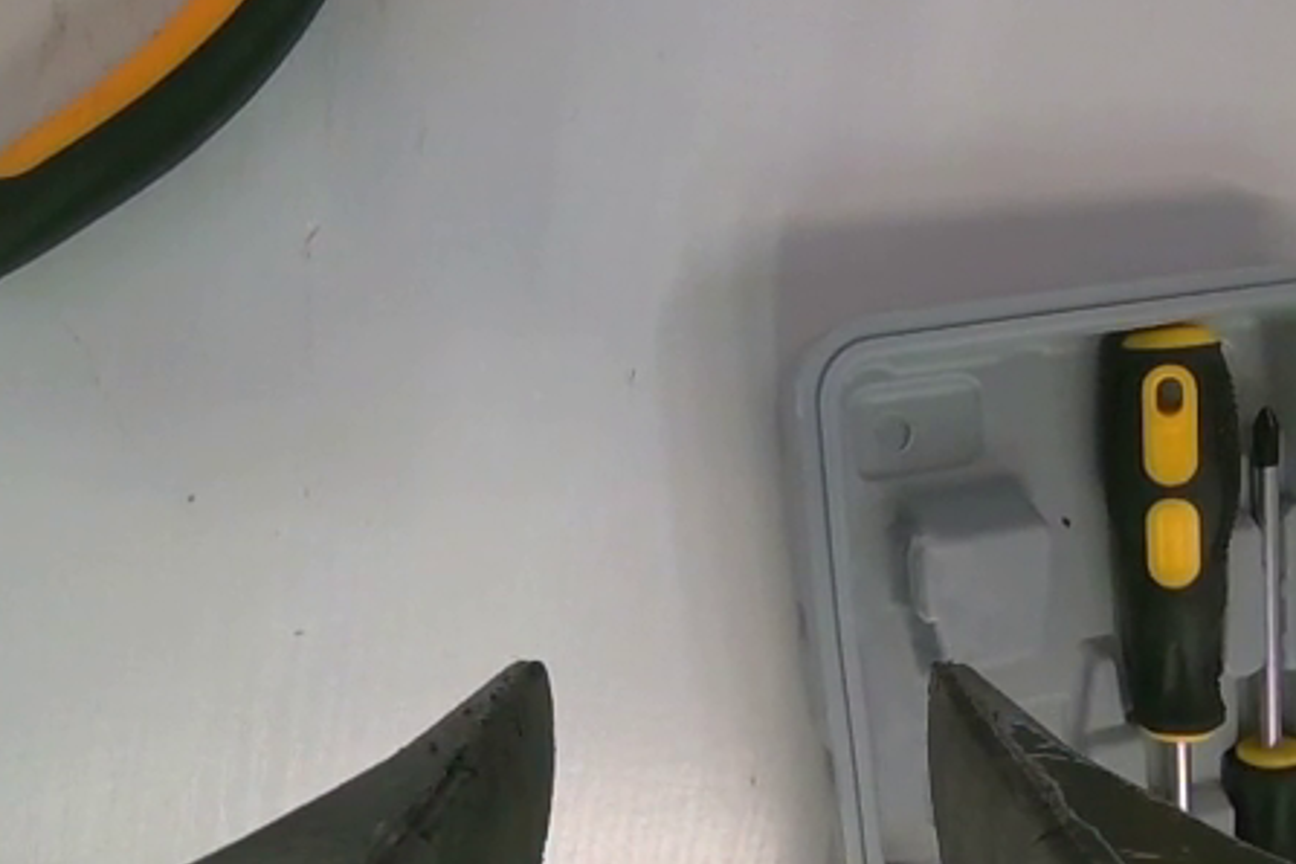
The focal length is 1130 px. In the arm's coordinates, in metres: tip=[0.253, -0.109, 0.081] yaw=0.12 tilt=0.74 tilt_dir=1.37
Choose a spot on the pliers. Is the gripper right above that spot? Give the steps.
Pliers: at (160, 102)
Going straight down, the gripper lands at: (637, 586)
Error right in the picture ≈ -0.073 m
Error up in the picture ≈ 0.082 m
Picture right, in the arm's axes = (cos(yaw), sin(yaw)) = (cos(0.12), sin(0.12)) = (0.993, 0.120)
Picture up, in the arm's axes = (-sin(yaw), cos(yaw)) = (-0.120, 0.993)
Move = error right × picture right + error up × picture up = -0.073 × (0.993, 0.120) + 0.082 × (-0.120, 0.993) = (-0.082, 0.073) m
New position = tip + move = (0.253, -0.109) + (-0.082, 0.073) = (0.171, -0.036) m
Length of the move = √((-0.082)² + 0.073²) = 0.110 m
Lined up (within 0.02 m)? 0.110 ≥ 0.02, so no
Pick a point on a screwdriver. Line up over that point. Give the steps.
Screwdriver: at (1166, 389)
Going straight down, the gripper lands at: (637, 586)
Error right in the picture ≈ 0.098 m
Error up in the picture ≈ 0.037 m
Picture right, in the arm's axes = (cos(yaw), sin(yaw)) = (cos(0.12), sin(0.12)) = (0.993, 0.120)
Picture up, in the arm's axes = (-sin(yaw), cos(yaw)) = (-0.120, 0.993)
Move = error right × picture right + error up × picture up = 0.098 × (0.993, 0.120) + 0.037 × (-0.120, 0.993) = (0.093, 0.049) m
New position = tip + move = (0.253, -0.109) + (0.093, 0.049) = (0.346, -0.060) m
Length of the move = √(0.093² + 0.049²) = 0.105 m
Already lined up (within 0.02 m)? 0.105 ≥ 0.02, so no
